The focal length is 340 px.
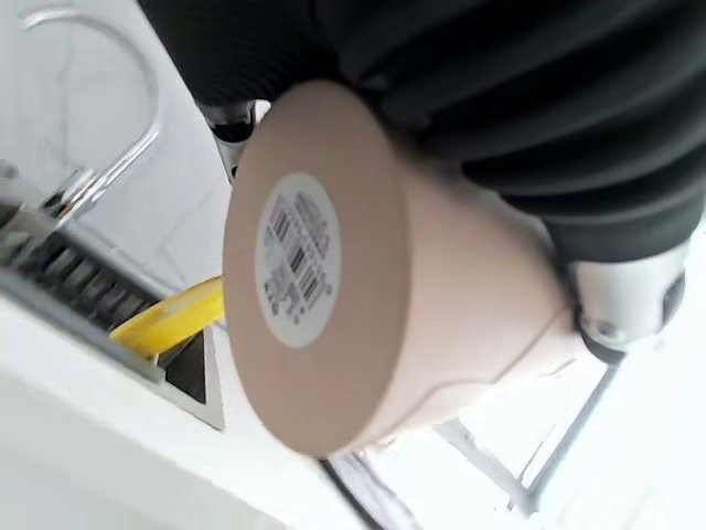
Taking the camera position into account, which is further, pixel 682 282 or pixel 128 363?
pixel 128 363

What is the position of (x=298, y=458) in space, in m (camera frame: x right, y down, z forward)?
(-0.065, 0.183, 0.364)

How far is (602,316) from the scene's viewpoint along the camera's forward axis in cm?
8.3

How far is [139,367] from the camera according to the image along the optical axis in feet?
0.891

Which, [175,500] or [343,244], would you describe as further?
[175,500]

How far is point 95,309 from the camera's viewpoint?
0.529m

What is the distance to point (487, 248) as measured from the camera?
0.073 meters

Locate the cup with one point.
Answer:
[330,265]

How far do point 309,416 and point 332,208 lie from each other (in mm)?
47

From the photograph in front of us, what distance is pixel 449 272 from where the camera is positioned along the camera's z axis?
0.067 metres

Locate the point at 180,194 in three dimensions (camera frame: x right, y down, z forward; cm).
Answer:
(-37.8, -19.0, 72.9)

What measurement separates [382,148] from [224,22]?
1.65 inches

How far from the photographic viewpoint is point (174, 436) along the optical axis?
0.798 feet

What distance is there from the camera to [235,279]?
10.5 centimetres

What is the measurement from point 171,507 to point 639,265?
1.065 feet

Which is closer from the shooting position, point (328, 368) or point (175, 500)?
point (328, 368)

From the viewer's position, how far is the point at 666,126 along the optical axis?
51 mm

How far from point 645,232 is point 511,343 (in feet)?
0.111
